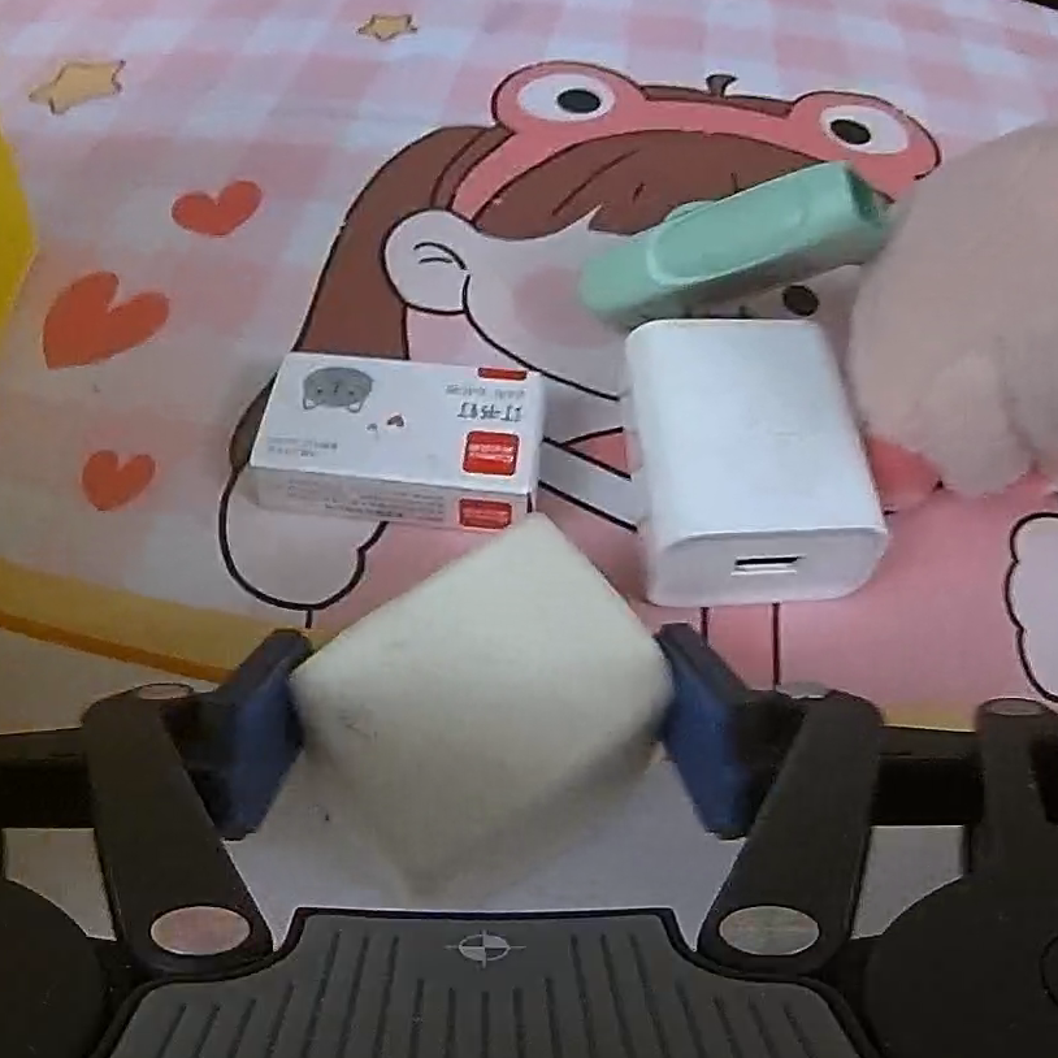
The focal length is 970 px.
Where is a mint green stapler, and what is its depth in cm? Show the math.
Location: (733, 245)
Endpoints: (718, 197), (750, 295)
Size in the image = sqrt((750 - 718)^2 + (295 - 197)^2) = 103 px
Actual size ≈ 2.1 cm
Depth = focal length * actual size / size in the image = 970 * 2.1 / 103 = 19.8 cm
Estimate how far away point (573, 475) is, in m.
0.198
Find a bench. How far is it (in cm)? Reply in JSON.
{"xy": [616, 11], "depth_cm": 33.1}
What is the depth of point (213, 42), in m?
0.318
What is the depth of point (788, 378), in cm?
18.1
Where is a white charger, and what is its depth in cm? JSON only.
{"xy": [753, 472], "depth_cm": 16.8}
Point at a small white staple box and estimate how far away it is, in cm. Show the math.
Location: (395, 446)
Endpoints: (256, 430), (538, 455)
Size in the image = sqrt((538 - 256)^2 + (455 - 430)^2) = 283 px
Actual size ≈ 5.5 cm
Depth = focal length * actual size / size in the image = 970 * 5.5 / 283 = 18.9 cm
